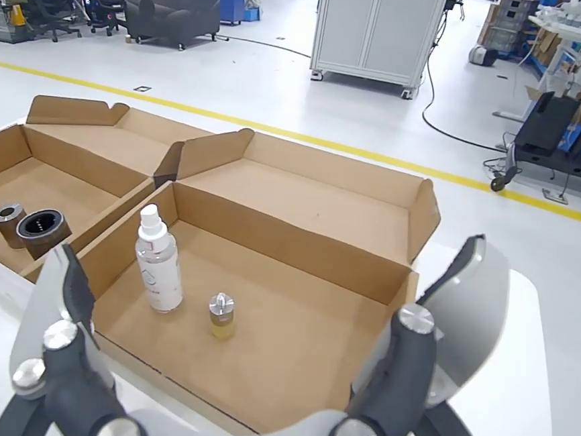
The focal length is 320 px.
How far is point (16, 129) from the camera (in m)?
0.553
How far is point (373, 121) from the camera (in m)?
2.123
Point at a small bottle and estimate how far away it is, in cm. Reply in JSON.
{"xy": [157, 245], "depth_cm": 30.2}
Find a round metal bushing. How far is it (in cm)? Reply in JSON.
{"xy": [40, 230], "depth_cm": 38.5}
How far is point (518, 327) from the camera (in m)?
0.363
